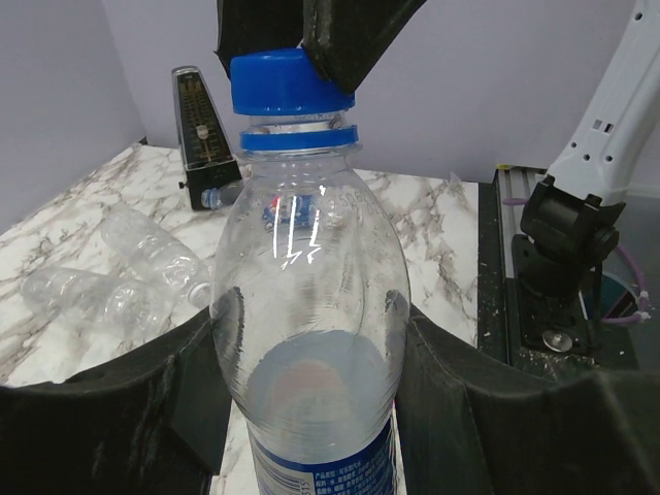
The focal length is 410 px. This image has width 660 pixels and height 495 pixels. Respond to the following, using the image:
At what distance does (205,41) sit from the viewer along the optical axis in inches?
28.52

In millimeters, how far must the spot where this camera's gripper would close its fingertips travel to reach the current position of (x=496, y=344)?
365

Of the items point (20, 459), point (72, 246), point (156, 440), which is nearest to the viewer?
point (20, 459)

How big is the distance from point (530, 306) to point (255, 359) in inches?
17.76

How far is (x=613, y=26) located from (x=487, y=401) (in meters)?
0.698

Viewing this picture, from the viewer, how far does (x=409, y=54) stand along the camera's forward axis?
0.642 m

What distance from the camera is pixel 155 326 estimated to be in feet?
1.492

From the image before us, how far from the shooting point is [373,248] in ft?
0.337

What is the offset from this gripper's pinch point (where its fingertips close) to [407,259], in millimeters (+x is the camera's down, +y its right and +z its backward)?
(-9, 109, -405)

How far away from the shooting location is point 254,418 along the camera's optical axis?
0.106 m

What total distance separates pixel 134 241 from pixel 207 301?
0.451 ft

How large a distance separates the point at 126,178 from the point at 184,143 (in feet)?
0.695

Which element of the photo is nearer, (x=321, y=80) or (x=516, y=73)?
(x=321, y=80)

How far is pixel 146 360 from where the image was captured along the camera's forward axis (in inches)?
3.34

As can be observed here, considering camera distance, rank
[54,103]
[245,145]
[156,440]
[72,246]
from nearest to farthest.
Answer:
[156,440], [245,145], [72,246], [54,103]

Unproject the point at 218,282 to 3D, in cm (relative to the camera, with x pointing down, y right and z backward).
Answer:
(0.8, -3.0, -10.7)

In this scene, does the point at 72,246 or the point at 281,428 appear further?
the point at 72,246

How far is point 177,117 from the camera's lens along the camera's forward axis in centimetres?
58.9

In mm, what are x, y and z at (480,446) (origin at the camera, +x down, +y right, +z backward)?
(28, 22, -59)

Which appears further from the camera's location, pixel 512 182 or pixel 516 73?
pixel 512 182

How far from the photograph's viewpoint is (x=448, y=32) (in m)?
0.610

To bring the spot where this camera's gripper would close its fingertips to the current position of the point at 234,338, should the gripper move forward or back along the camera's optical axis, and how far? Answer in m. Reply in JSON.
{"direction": "back", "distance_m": 0.049}

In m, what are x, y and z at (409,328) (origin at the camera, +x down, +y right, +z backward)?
(0.021, 0.021, -0.110)

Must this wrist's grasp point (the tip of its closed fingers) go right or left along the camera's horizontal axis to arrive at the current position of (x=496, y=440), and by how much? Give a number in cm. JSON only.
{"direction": "right", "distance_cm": 2.8}

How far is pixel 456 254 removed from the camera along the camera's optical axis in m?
0.561

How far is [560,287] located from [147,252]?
49.2 centimetres

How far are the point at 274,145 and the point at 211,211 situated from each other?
1.935ft
